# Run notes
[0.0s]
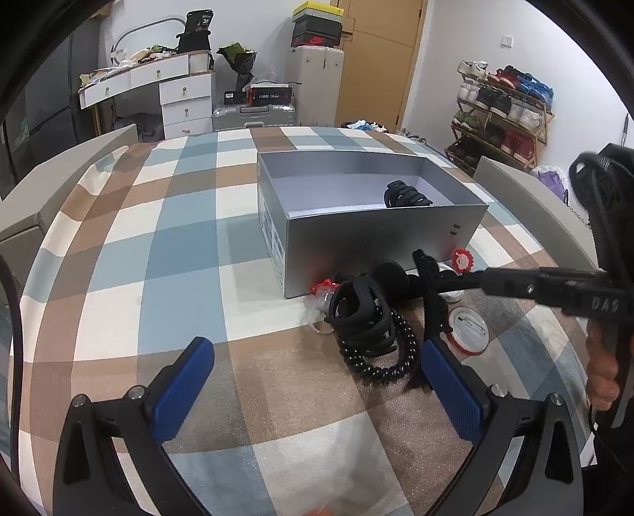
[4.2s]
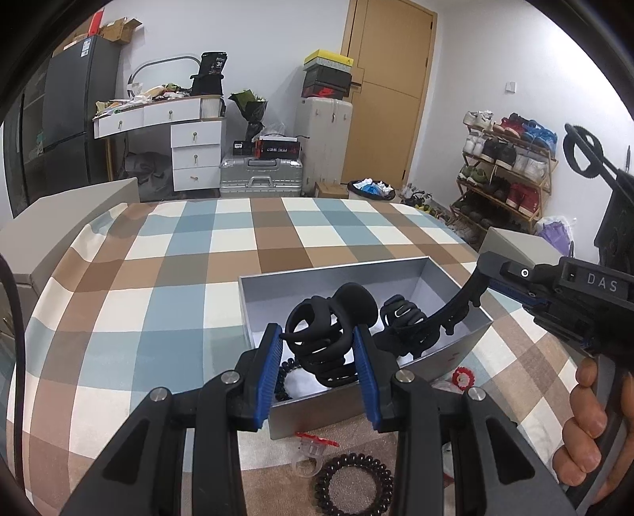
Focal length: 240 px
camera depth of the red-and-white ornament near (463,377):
17 cm
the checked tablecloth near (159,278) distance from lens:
23 cm
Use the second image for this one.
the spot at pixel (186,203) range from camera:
40 cm
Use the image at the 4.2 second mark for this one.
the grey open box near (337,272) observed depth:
19 cm
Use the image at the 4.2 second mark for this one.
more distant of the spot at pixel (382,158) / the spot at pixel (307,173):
The spot at pixel (382,158)
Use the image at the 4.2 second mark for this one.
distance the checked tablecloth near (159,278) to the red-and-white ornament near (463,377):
32 cm
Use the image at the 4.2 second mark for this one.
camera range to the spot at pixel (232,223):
36 cm
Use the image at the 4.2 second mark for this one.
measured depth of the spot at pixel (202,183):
139 cm
